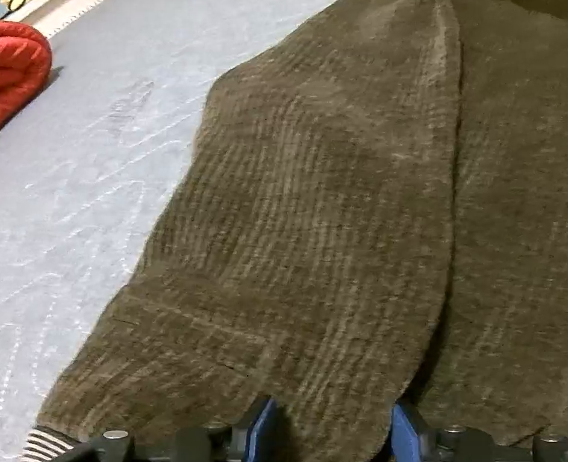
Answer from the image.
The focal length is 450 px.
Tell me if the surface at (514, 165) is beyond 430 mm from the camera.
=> no
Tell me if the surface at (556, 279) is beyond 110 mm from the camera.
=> yes
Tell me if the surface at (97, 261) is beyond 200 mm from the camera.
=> yes
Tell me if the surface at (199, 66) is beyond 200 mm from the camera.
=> yes
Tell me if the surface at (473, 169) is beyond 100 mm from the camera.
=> yes
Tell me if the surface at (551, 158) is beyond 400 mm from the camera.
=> no
